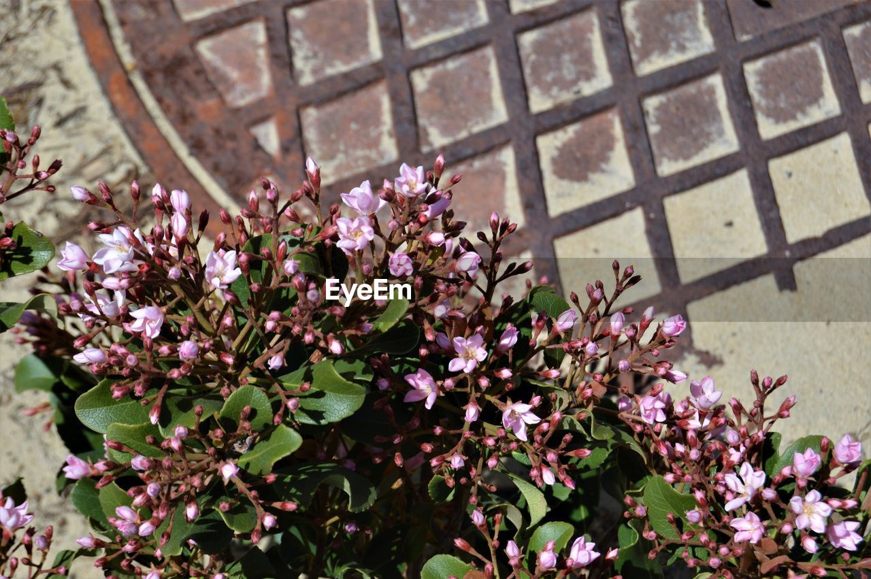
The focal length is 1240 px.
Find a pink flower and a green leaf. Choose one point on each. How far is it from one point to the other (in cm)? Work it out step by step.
Pink flower: pixel (744, 485), depth ≈ 57.6 cm
Green leaf: pixel (320, 475), depth ≈ 56.3 cm
Difference in the image plane ≈ 19.6 cm
Depth difference = 57.6 - 56.3 = 1.3 cm
Total distance = √(difference in the image plane² + depth difference²) = √(19.6² + 1.3²) = 19.6 cm
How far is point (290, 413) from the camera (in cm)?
57.3
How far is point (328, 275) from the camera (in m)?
0.586
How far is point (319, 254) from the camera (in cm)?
58.6
